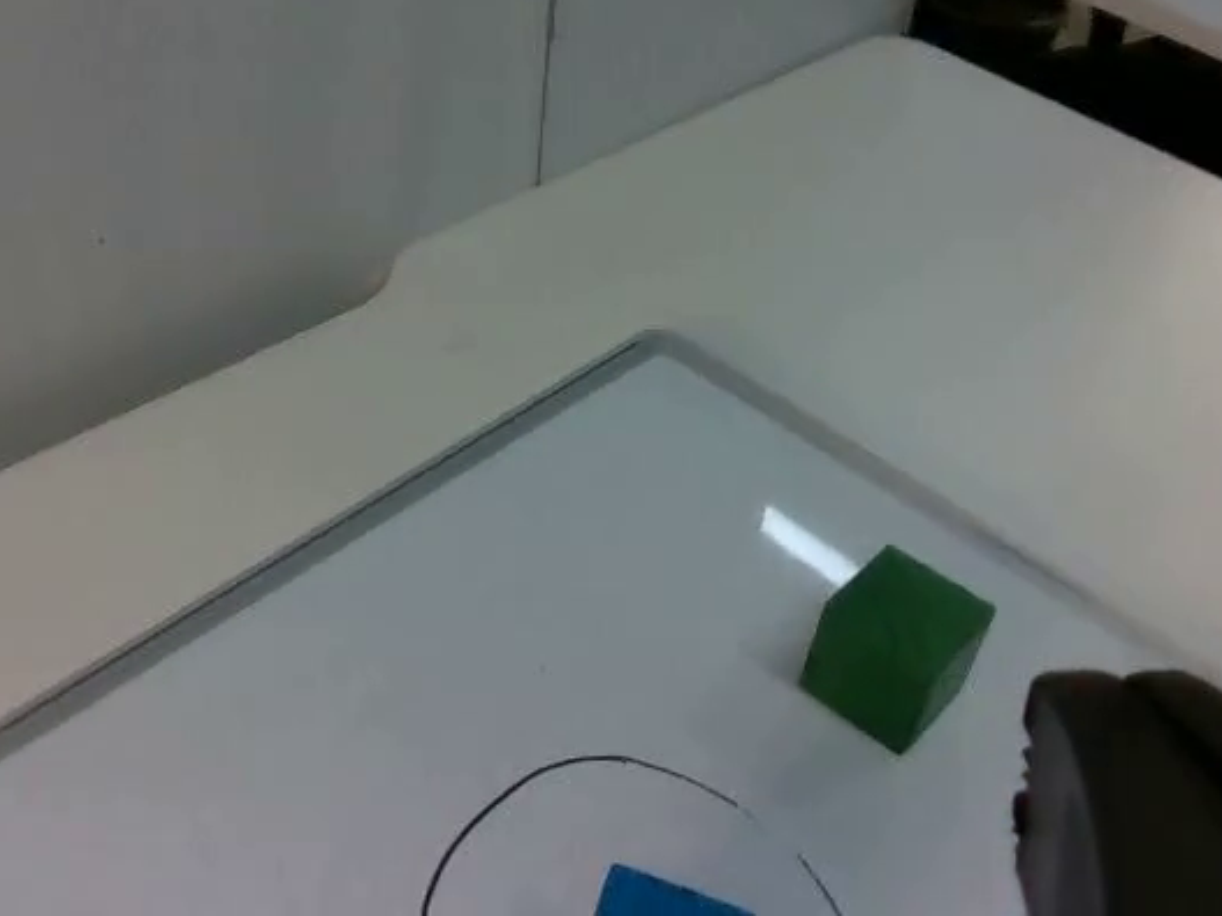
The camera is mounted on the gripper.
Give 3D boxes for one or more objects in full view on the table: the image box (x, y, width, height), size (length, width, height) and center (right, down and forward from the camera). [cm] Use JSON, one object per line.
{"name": "green cube", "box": [800, 545, 195, 209], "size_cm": [5.3, 4.8, 5.5], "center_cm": [11.2, 8.0, 57.3]}

